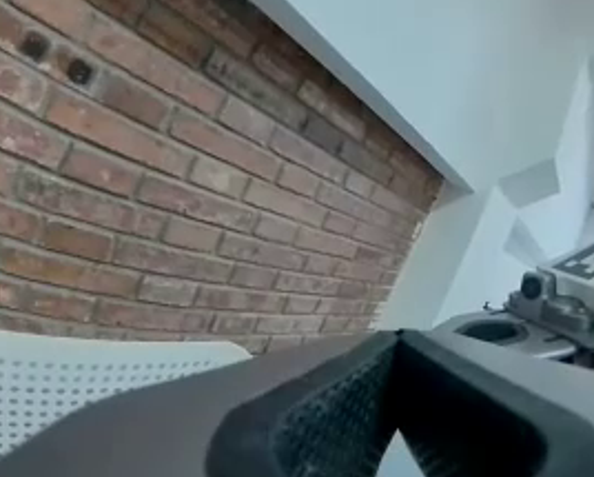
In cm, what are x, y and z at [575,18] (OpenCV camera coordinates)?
(108.5, -87.0, 85.1)

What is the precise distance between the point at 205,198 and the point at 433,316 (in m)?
0.807

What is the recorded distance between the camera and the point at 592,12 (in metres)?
0.793

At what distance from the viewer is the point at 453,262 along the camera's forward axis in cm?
102.6

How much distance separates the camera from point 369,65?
0.529 m

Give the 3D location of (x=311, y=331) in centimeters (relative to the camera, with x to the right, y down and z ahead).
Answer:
(3.4, 26.1, 96.2)

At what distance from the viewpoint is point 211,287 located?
2.312ft

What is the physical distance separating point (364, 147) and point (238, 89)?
1.189 feet

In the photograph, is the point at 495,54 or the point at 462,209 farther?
the point at 462,209

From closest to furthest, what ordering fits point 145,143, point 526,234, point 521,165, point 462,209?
1. point 145,143
2. point 521,165
3. point 462,209
4. point 526,234

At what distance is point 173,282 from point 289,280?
0.276 m

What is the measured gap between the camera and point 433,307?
1.049 m

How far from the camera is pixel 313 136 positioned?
2.276 feet

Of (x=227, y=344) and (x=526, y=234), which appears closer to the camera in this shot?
(x=227, y=344)

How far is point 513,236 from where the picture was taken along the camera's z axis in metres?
1.769

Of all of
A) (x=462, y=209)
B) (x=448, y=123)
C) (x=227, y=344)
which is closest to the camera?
(x=227, y=344)

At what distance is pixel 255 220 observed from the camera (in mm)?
701

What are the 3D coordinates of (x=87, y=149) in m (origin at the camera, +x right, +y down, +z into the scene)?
(-0.312, -0.115, 0.472)

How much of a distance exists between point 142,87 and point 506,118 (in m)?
1.070

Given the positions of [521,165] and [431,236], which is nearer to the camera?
[521,165]

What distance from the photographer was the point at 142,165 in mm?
529

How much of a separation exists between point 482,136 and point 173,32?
0.857 m

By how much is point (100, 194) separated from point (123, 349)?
0.262m
